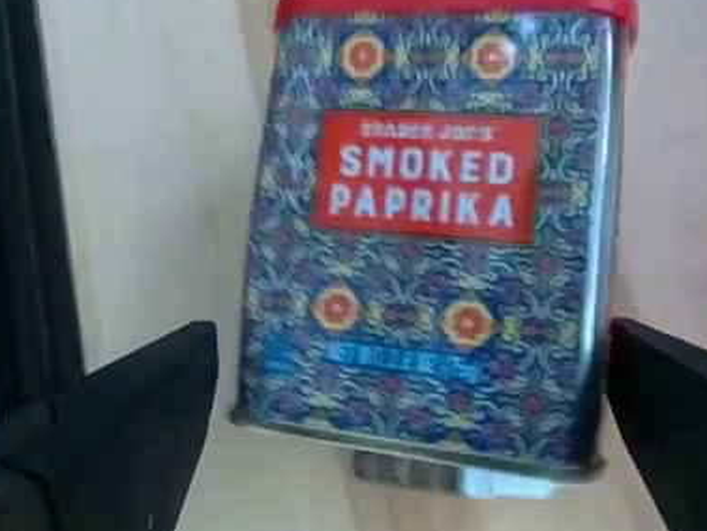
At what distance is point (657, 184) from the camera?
13.4cm

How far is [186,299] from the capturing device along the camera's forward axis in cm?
16.2

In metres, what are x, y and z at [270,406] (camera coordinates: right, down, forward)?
(-0.014, 0.024, 0.105)

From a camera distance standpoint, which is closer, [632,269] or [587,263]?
[587,263]

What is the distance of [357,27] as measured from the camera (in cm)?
10.6

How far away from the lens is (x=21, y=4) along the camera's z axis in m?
0.184

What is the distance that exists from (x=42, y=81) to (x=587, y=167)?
0.159 m

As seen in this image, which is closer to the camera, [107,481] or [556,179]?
[107,481]

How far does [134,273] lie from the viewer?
6.58 inches

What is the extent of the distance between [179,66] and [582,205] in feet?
0.397

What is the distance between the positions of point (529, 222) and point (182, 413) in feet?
0.201

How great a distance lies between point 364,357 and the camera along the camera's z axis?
101 mm

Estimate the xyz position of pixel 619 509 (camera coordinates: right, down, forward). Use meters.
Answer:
(0.057, 0.053, 0.131)

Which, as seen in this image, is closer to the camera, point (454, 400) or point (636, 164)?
point (454, 400)

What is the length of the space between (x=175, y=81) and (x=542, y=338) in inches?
4.90

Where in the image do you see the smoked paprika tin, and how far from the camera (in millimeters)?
(439, 224), 100 millimeters

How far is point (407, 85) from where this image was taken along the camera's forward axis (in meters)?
0.103

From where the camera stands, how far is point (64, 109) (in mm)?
177
